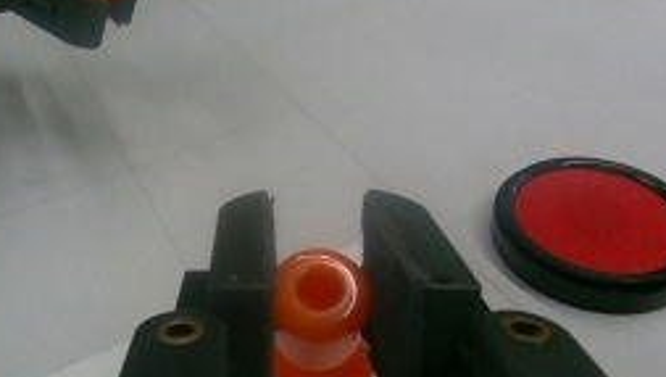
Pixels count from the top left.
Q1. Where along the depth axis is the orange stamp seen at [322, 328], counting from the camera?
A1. Around 8.5 centimeters

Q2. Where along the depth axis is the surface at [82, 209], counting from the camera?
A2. Around 24.7 centimeters

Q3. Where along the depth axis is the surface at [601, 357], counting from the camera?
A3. Around 18.7 centimeters

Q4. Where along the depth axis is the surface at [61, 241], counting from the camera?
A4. Around 23.2 centimeters

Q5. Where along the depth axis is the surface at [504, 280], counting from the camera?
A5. Around 21.2 centimeters

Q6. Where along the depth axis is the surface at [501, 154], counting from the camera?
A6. Around 26.7 centimeters

